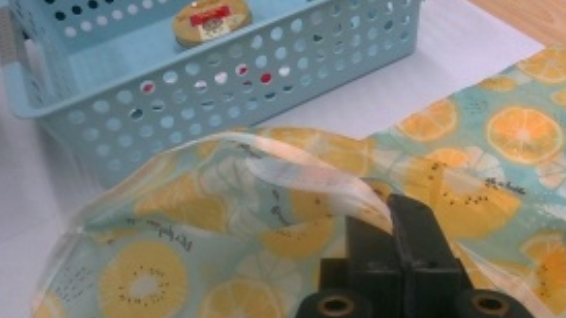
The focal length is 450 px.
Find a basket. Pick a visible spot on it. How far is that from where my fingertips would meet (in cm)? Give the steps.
Where the fingertips would meet: pixel (379, 233), depth ≈ 11.2 cm
Basket: pixel (124, 93), depth ≈ 26.8 cm
Ahead = object depth − fingertip depth = 26.8 − 11.2 = 15.6 cm
Right of the fingertips ≈ -14.0 cm
Down from the fingertips ≈ -7.5 cm
Total distance = √(ahead² + right² + down²) = √(15.6² + (-14.0)² + (-7.5)²) = 22.3 cm
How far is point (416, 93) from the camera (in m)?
0.35
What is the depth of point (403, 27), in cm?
34.7
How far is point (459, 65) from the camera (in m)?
0.36
